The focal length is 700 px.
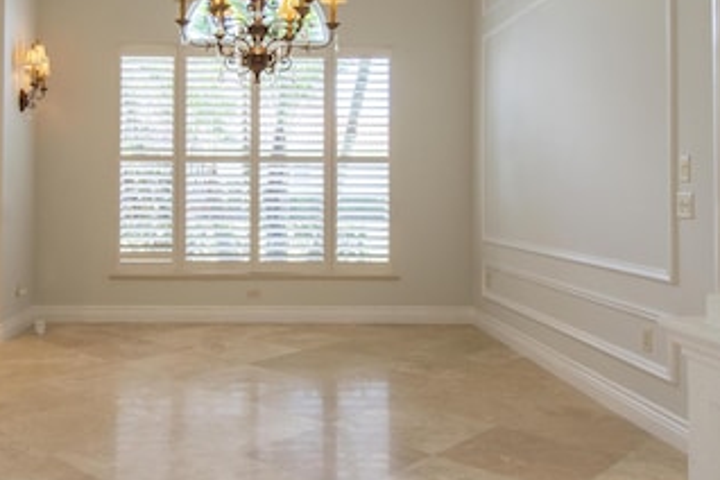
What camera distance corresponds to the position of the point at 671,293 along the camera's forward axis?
3.61 meters

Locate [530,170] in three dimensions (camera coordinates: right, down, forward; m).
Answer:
(1.16, -0.50, 5.12)

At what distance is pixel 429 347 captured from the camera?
5456mm

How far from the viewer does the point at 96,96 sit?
5.71m

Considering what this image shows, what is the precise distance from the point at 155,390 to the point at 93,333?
5.59ft

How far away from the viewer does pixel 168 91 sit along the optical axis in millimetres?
5852

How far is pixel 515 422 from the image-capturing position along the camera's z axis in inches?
151

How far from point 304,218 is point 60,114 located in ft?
7.62

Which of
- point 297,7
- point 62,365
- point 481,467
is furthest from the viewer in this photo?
point 62,365

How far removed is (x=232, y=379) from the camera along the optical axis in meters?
4.36

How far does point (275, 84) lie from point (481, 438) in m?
3.63

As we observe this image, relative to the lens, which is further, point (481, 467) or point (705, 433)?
point (481, 467)

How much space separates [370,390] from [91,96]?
137 inches

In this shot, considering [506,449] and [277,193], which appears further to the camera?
[277,193]

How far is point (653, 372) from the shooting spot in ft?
12.3

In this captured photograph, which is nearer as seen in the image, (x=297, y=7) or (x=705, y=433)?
(x=705, y=433)

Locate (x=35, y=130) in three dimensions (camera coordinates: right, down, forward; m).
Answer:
(-2.78, -0.93, 5.60)

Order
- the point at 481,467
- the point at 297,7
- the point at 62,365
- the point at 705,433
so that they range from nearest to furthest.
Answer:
the point at 705,433, the point at 481,467, the point at 297,7, the point at 62,365

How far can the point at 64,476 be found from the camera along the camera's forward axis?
277cm

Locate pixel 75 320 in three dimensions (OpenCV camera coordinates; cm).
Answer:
(-246, 70, 584)

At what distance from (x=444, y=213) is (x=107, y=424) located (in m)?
3.73

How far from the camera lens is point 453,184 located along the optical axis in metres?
6.35

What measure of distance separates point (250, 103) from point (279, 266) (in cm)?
146
